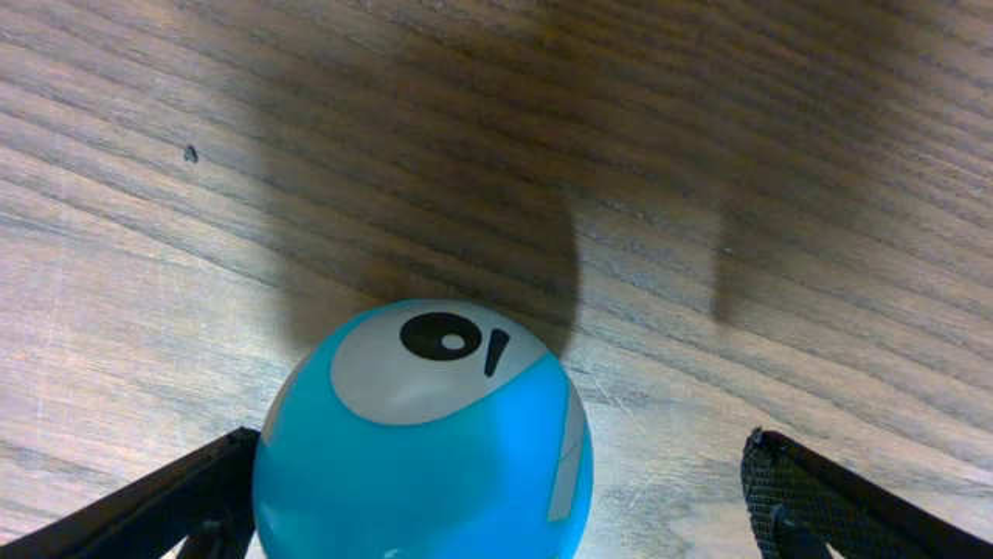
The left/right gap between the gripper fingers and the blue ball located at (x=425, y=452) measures 0.4 inches to the left.
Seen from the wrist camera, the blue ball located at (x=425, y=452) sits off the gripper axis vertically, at 0.8 inches up.
